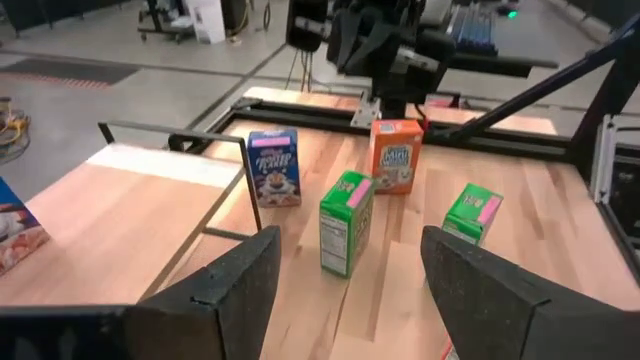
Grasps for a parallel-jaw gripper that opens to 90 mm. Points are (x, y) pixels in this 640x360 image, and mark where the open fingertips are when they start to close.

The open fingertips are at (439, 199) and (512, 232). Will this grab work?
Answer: Yes

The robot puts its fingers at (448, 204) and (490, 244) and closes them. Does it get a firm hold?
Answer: Yes

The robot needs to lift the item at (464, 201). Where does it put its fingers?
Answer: [[443, 211], [495, 236]]

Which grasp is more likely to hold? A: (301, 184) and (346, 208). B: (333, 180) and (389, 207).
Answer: B

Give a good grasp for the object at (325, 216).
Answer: [[323, 190], [378, 225]]

